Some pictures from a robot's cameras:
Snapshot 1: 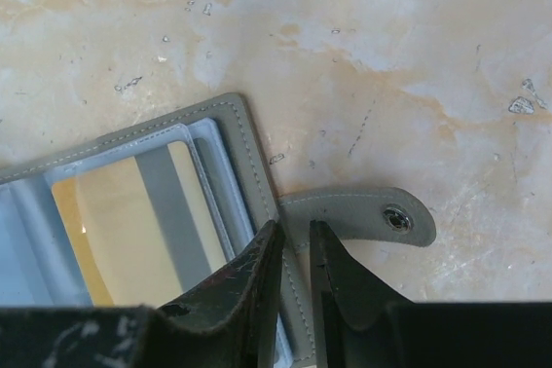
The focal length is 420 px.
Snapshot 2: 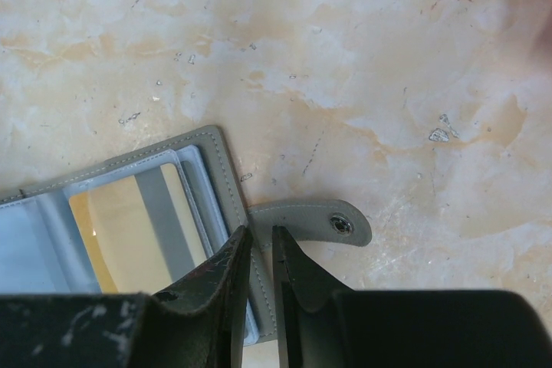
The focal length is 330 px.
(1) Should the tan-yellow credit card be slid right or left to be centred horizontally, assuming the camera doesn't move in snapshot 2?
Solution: right
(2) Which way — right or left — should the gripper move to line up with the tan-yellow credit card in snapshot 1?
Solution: left
